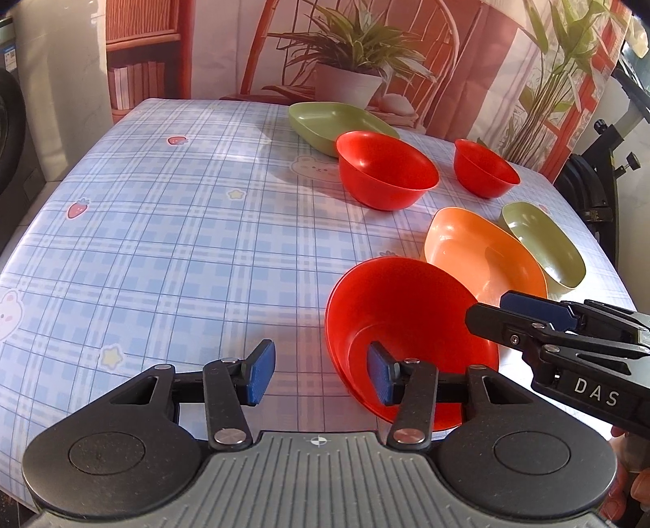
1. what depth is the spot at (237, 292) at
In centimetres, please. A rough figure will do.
22cm from the camera.
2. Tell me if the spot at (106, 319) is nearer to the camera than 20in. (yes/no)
Yes
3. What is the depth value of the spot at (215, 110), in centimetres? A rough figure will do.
About 42cm.
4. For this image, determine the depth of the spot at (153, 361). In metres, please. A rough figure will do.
Looks like 0.17m.
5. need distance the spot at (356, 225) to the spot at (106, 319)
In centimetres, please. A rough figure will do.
Close to 24cm.
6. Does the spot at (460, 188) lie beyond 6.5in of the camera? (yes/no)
Yes
